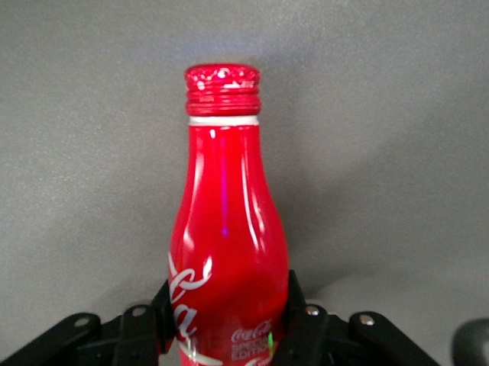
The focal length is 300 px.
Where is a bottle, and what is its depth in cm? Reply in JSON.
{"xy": [228, 259], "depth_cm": 10.0}
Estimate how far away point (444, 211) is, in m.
0.145
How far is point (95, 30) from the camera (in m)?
0.123
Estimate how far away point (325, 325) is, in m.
0.096
